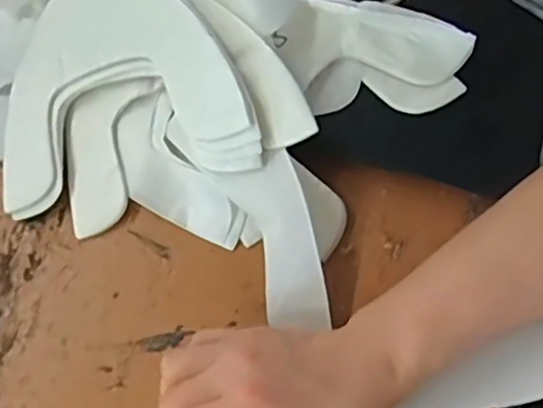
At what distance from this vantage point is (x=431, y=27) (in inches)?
17.46

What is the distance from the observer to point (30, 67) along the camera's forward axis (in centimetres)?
50.2

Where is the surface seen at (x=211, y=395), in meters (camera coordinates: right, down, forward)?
(-0.031, 0.102, 0.339)

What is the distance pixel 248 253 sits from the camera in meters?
0.440

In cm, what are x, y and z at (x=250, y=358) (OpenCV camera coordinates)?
(-1.1, 8.4, 34.5)

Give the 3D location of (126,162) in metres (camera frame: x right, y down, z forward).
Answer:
(-0.103, -0.029, 0.468)

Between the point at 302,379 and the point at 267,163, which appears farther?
the point at 267,163

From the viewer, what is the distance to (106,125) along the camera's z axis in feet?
1.559

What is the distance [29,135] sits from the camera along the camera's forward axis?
1.578 ft

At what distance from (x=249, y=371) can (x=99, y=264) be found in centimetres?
16.4

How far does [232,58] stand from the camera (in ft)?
1.474

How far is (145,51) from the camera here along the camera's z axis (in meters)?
0.460

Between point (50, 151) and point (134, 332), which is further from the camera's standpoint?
point (50, 151)

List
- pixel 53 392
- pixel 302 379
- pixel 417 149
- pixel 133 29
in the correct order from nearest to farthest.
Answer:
pixel 302 379
pixel 53 392
pixel 133 29
pixel 417 149

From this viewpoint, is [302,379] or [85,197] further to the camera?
[85,197]

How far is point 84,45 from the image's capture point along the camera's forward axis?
0.483 metres

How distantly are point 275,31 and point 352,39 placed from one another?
5.5 centimetres

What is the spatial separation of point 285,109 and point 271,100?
0.47 inches

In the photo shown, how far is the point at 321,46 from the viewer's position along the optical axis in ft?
1.530

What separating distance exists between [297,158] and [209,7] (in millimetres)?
127

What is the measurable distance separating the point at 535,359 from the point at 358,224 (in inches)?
5.68

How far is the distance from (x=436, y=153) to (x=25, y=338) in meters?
0.333

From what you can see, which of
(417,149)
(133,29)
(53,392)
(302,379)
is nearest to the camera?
(302,379)
